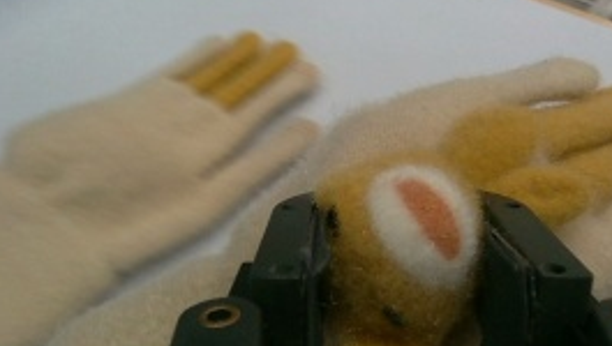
Where along the depth axis is the point at [40, 181], counting from the camera? (in inches) A rough figure will do. Leave out the unit. 8
Looking at this photo, what's the depth of the point at [125, 181]? (in inches) A rough figure will do. Leave out the unit. 8
the depth at the point at [213, 54]? (in inches) A rough figure will do. Leave out the unit. 11
